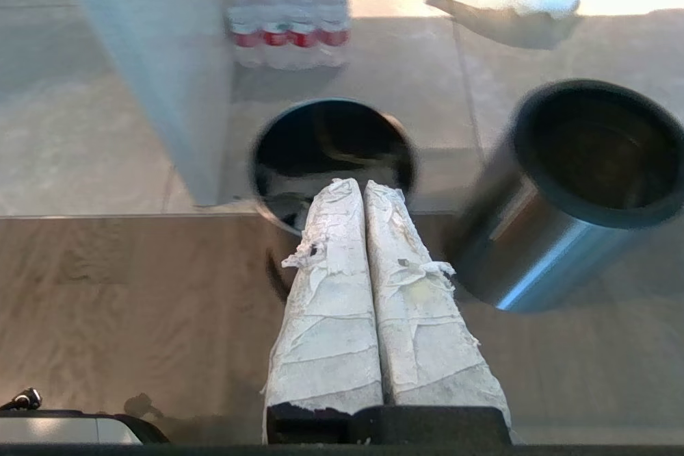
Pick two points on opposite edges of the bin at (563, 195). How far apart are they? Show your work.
True size ≈ 20.6 cm
Edge pixels: (511, 125), (610, 258)
Apparent size = √((610 − 511)² + (258 − 125)²) = 166 px
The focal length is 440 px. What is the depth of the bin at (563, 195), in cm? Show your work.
Distance from the camera = focal length × true size / apparent size = 440 × 20.6 / 166 = 54.6 cm
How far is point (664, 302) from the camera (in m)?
0.744
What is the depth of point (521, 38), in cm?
102.4
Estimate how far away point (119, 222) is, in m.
0.823
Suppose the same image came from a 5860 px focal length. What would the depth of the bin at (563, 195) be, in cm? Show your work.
Distance from the camera = focal length × true size / apparent size = 5860 × 20.6 / 166 = 727.2 cm
